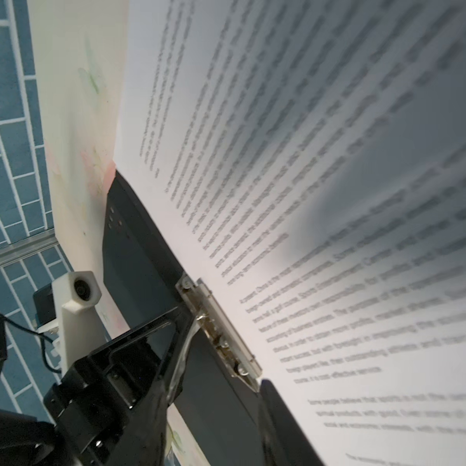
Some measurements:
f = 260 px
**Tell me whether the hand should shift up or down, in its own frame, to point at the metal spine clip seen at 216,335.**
Down.

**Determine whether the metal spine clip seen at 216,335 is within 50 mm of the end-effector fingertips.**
No.

